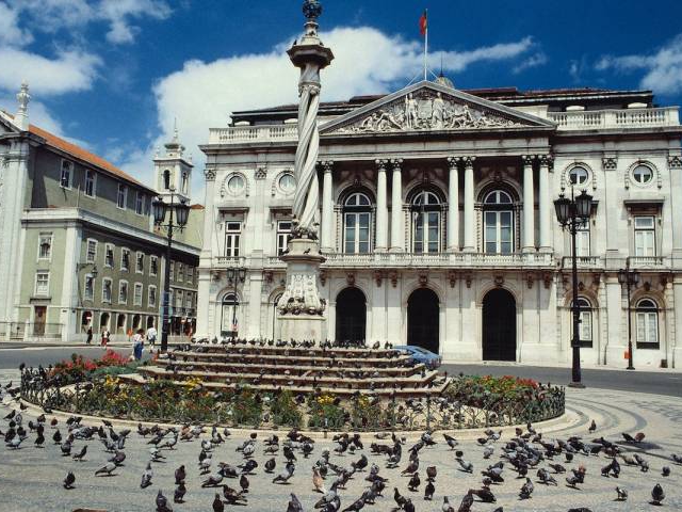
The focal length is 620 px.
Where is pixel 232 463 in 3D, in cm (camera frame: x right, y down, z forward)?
(-159, 305, 910)

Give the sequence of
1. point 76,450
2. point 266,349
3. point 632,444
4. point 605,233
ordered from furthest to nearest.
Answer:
point 605,233 > point 266,349 > point 632,444 > point 76,450

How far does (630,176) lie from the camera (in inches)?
1635

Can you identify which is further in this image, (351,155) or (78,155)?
(78,155)

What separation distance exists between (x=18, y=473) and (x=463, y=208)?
123 feet

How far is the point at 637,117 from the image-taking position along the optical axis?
41.6 metres

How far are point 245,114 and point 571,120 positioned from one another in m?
24.9

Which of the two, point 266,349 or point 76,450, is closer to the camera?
point 76,450

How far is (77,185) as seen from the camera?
2280 inches

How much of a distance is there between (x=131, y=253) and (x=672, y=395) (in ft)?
162

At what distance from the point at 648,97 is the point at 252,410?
42.0 meters

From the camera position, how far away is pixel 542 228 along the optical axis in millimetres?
40529

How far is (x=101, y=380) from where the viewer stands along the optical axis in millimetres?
15015

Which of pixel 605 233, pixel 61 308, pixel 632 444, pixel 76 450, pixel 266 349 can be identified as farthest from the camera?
pixel 61 308

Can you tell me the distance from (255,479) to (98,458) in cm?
267

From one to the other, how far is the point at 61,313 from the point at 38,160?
1396 centimetres

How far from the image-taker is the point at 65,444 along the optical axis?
8973mm

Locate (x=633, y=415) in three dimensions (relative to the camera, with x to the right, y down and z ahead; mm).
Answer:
(7411, 4036, 15747)

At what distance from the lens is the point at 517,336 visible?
40.9 metres

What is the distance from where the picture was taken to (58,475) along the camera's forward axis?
808cm

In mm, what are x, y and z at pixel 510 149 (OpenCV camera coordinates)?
(11394, -7111, 41611)

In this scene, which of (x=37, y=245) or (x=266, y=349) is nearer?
(x=266, y=349)

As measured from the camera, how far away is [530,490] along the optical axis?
24.5ft
